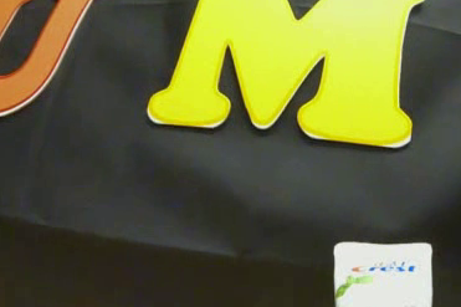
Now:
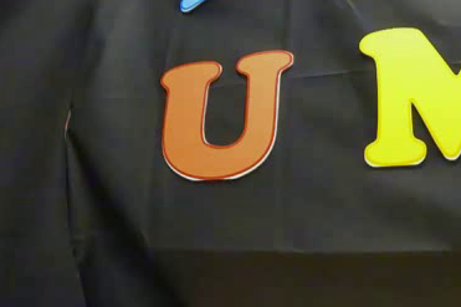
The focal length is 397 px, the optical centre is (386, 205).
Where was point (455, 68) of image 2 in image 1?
[299, 12]
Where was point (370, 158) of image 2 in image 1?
[154, 111]
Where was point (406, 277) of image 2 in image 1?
[169, 287]
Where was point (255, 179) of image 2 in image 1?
[20, 121]
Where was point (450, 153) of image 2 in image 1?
[261, 119]
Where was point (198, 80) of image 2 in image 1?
[14, 0]
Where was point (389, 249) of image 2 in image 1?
[149, 243]
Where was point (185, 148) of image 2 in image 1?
out of view
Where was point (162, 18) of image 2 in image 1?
out of view
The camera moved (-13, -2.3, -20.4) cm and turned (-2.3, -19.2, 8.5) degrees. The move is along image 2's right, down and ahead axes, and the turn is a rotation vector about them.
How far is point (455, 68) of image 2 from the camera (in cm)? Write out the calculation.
Same point in image 1: (299, 12)
Lens distortion: too large to triangulate
Depth ≈ 70.5 cm
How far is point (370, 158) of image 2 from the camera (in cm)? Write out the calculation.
Same point in image 1: (154, 111)
Lens distortion: too large to triangulate
Depth ≈ 70.9 cm
